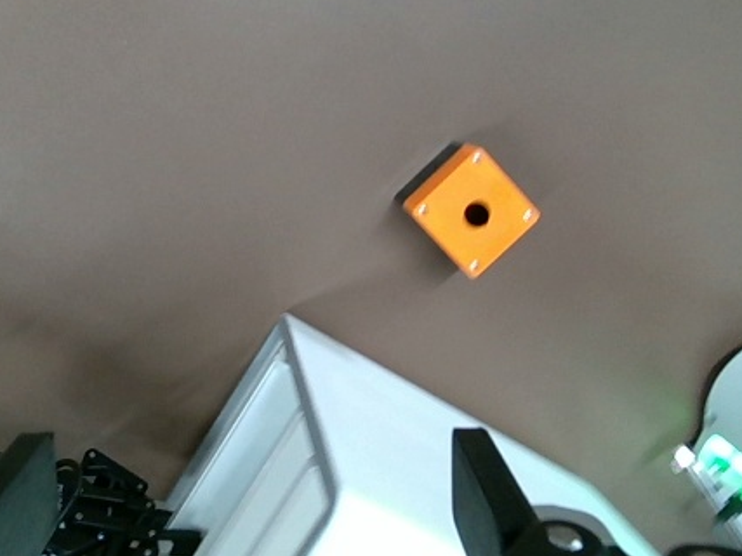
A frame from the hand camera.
range to the yellow-orange-capped pushbutton from gripper tips:
38.7 centimeters.
